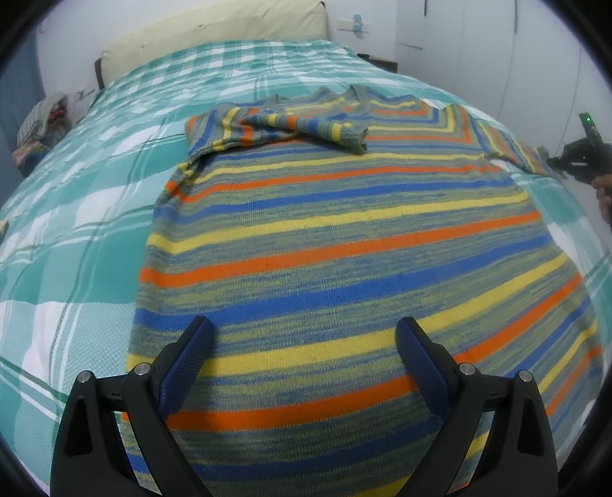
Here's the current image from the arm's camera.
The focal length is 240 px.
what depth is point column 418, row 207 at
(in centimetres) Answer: 15.4
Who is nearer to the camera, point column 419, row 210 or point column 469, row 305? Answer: point column 469, row 305
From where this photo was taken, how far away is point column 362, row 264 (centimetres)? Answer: 12.5
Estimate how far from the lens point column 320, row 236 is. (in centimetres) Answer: 13.9
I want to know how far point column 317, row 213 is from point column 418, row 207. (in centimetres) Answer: 7.4
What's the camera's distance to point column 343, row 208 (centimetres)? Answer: 15.6
